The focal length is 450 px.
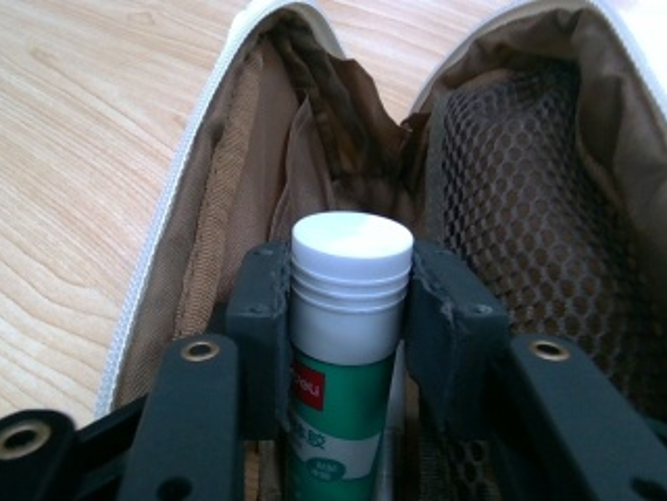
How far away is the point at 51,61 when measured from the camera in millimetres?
261

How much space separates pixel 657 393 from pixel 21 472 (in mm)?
106

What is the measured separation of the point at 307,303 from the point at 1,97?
264 mm

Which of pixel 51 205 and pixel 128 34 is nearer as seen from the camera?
pixel 51 205

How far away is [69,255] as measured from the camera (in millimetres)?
196

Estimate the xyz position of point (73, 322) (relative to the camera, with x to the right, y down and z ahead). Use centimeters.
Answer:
(-10.7, 3.0, 18.0)

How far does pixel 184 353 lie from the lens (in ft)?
0.22

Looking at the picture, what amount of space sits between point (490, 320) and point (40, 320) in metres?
0.18

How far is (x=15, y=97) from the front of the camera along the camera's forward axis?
0.810 feet

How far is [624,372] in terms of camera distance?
0.10 metres

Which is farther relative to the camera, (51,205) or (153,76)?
(153,76)

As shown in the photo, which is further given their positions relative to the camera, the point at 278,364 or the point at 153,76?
the point at 153,76

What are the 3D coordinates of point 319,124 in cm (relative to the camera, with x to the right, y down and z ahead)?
(-0.5, -4.6, 16.7)

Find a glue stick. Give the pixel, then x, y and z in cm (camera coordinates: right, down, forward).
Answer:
(349,345), at (0.3, 1.8, 8.7)

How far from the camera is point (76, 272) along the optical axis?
0.628 feet

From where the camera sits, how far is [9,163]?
0.22 m

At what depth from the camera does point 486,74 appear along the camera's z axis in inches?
5.58

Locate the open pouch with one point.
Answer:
[513, 209]

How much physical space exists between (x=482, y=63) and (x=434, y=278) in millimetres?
88
